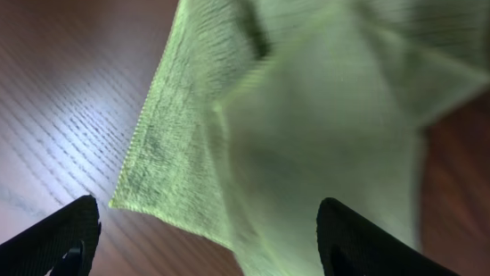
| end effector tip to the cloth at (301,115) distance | 88 mm |
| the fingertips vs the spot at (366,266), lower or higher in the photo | higher |
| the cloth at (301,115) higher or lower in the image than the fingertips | higher |
